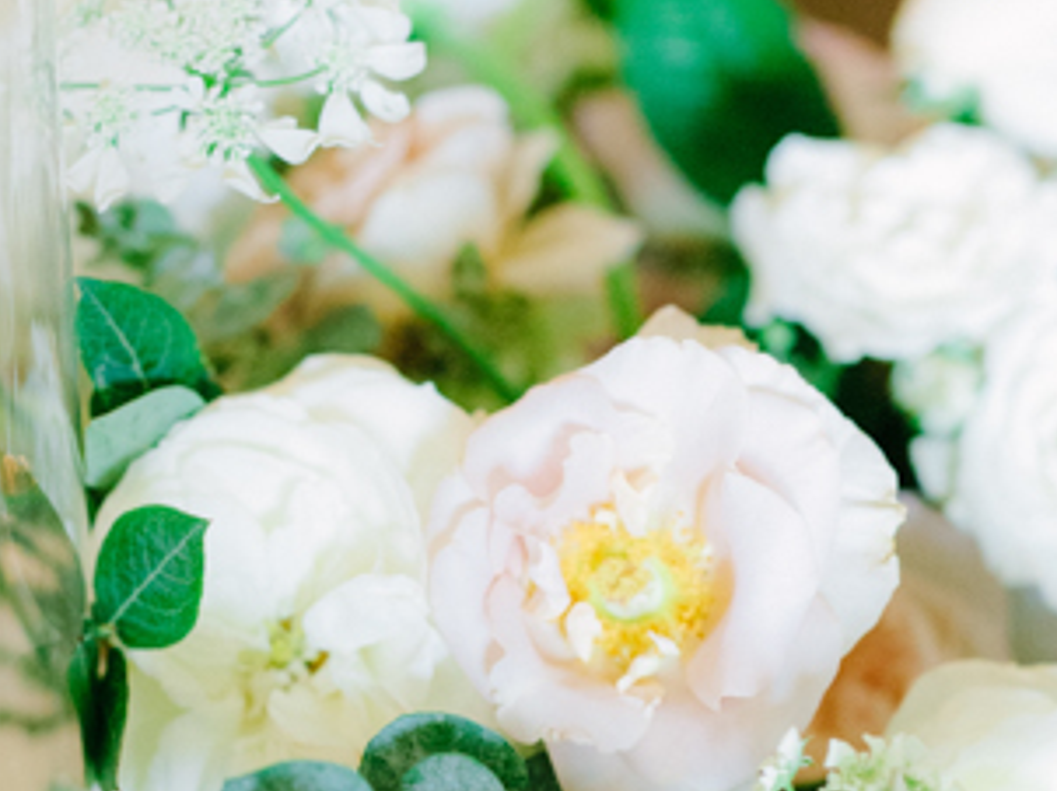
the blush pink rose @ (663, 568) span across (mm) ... 76
